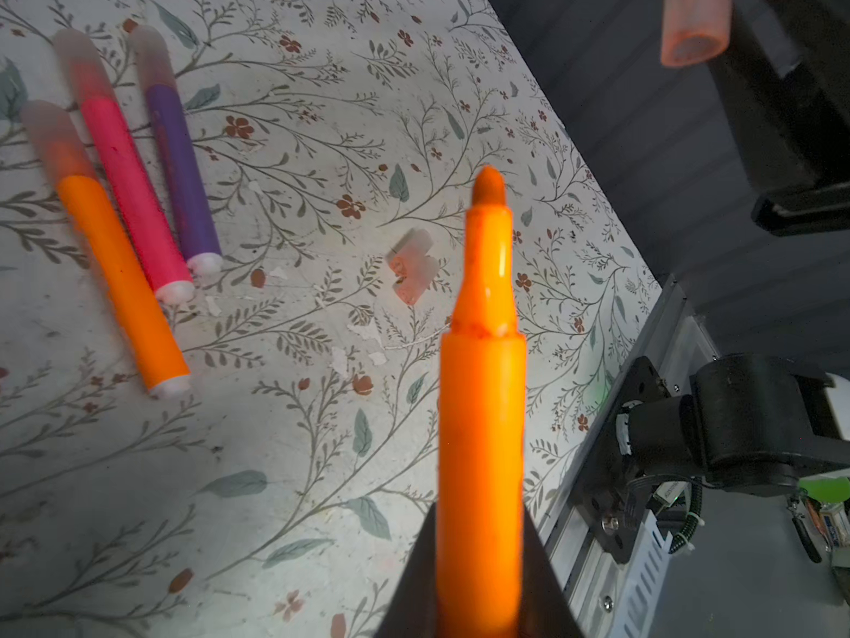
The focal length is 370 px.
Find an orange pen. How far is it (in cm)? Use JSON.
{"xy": [483, 344], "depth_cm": 5.7}
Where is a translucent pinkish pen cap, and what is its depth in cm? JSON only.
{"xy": [146, 41], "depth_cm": 20.3}
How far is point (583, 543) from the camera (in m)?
0.280
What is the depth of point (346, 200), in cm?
25.3
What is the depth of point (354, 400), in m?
0.212
